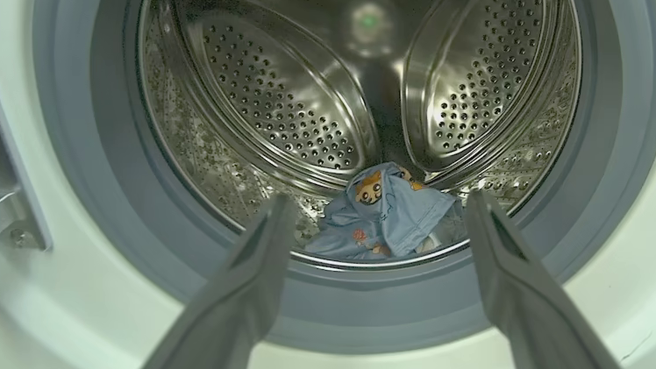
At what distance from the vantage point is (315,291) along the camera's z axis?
33.5 cm

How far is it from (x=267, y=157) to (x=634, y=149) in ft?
1.568

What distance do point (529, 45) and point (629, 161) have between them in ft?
1.268

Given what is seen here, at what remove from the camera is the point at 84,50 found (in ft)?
0.724

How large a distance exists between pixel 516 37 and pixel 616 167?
0.382 meters

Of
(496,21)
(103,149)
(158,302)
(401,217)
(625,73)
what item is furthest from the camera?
(496,21)

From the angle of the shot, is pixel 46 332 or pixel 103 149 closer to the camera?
pixel 103 149

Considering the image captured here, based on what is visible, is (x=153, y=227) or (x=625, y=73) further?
(x=153, y=227)

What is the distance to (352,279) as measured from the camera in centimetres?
34.2

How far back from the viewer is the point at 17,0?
211mm

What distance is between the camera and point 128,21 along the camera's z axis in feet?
0.813

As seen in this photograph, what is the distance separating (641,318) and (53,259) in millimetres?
392

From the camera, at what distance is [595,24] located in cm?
20.7

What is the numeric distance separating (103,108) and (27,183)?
0.065m

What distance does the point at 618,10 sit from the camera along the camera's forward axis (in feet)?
0.595

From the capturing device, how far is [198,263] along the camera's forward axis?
314 mm

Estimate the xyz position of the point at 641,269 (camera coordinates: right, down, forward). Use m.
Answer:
(0.207, 0.058, 0.267)

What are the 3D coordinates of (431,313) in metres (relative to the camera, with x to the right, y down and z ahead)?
(0.072, 0.090, 0.307)

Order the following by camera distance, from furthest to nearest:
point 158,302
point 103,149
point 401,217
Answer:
point 401,217 → point 158,302 → point 103,149

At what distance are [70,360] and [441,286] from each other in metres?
0.263

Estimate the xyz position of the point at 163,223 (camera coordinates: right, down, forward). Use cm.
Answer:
(-10.6, 2.4, 30.5)

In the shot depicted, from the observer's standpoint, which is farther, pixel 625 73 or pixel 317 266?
pixel 317 266

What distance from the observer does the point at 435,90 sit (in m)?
0.597
